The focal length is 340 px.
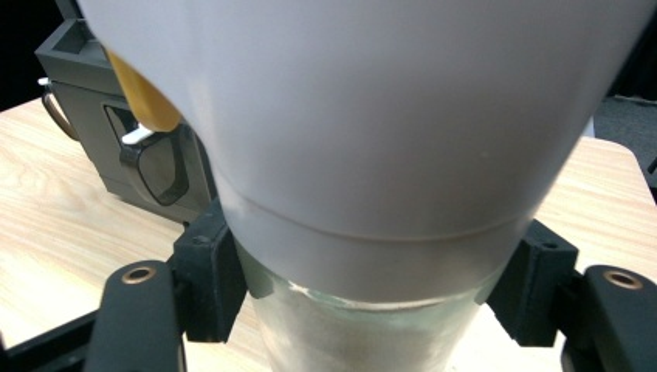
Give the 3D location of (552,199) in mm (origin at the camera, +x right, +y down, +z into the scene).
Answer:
(213, 13, 317)

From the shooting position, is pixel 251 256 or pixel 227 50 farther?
pixel 251 256

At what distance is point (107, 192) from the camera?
0.327 metres

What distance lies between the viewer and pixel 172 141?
228 mm

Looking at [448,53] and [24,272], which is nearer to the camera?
[448,53]

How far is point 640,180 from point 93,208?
0.533 metres

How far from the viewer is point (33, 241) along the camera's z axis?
28.3 centimetres

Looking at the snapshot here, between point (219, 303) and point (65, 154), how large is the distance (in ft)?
1.363

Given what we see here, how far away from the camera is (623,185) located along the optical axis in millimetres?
331

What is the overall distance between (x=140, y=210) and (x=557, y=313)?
0.330m

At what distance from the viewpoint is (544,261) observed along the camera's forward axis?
0.233 ft

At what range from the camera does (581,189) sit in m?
0.327

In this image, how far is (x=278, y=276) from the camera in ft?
0.218

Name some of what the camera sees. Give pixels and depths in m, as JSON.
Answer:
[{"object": "white bottle", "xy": [372, 132], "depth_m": 0.040}]

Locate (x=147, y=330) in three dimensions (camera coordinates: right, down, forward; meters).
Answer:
(-0.028, 0.023, 0.052)

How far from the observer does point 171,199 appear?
249 millimetres

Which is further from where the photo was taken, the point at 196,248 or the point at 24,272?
the point at 24,272

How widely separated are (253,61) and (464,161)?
1.13 inches
